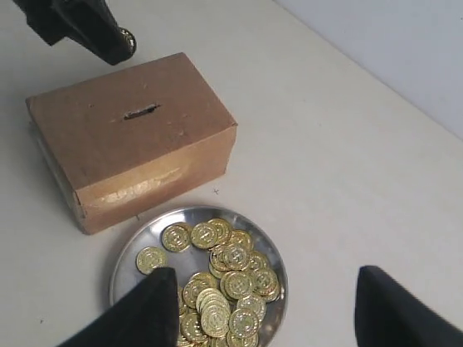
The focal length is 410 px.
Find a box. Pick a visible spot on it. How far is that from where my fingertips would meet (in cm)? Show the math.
Where the fingertips would meet: at (269, 297), depth ~ 12.0 cm
Box: at (132, 149), depth ~ 43.9 cm
Forward = object depth - fingertip depth = 43.9 - 12.0 = 31.9 cm
Right of the fingertips ~ -14.3 cm
Down from the fingertips ~ -6.9 cm
Total distance = sqrt(forward**2 + right**2 + down**2) = sqrt(31.9**2 + (-14.3)**2 + (-6.9)**2) = 35.6 cm
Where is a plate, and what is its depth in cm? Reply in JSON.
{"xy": [125, 272], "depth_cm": 46.9}
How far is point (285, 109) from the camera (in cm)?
65.9
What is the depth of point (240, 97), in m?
0.652
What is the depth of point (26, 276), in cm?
45.3
